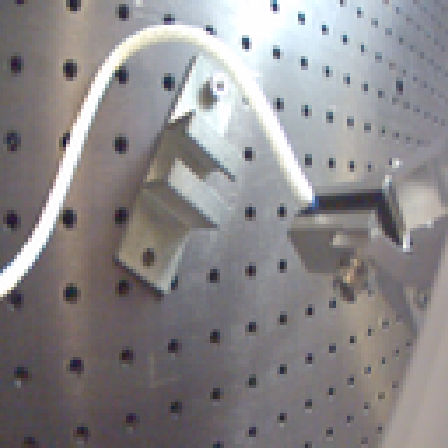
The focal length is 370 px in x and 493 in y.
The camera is 6.2 in above the tabletop.
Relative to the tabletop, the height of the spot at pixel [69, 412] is 0.0 in.
